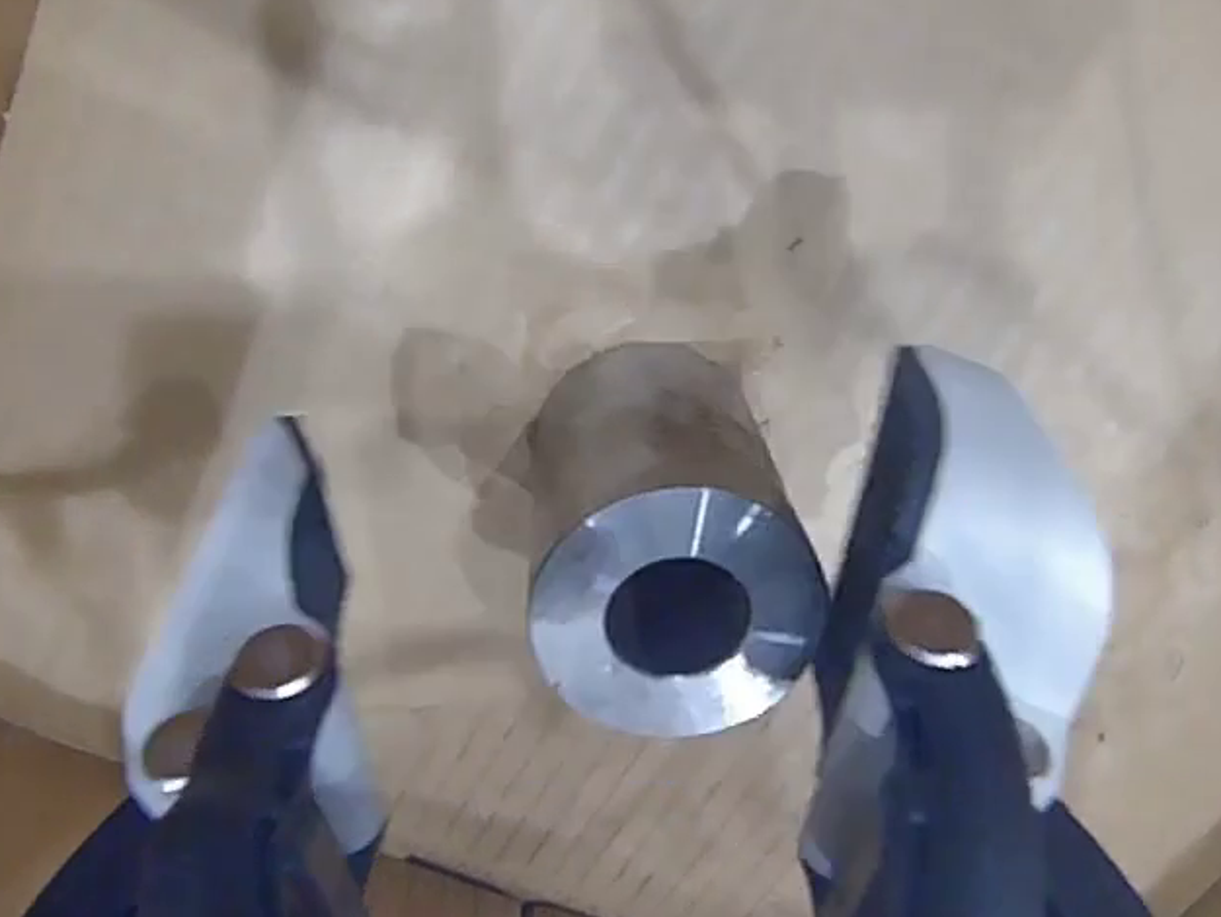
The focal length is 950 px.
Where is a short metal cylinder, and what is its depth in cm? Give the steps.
Location: (675, 617)
Endpoints: (538, 541), (807, 538)
Size in the image = √((807 - 538)² + (541 - 538)²) = 269 px
True size ≈ 3.2 cm
Distance = focal length × true size / size in the image = 950 × 3.2 / 269 = 11.3 cm
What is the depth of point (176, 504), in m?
0.171
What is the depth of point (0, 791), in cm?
17.8
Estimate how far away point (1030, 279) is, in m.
0.160
